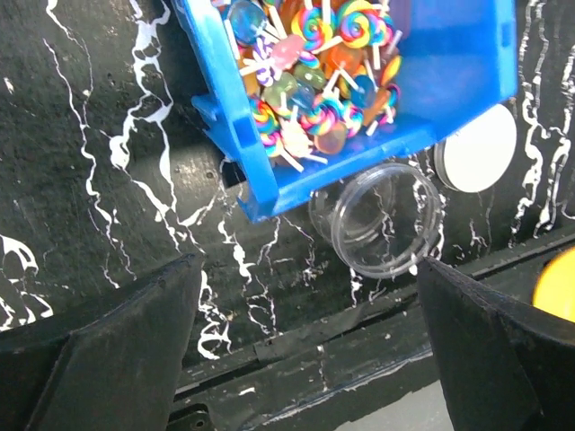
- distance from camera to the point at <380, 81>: 10 inches
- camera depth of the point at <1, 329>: 10 inches
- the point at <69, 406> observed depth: 3 inches
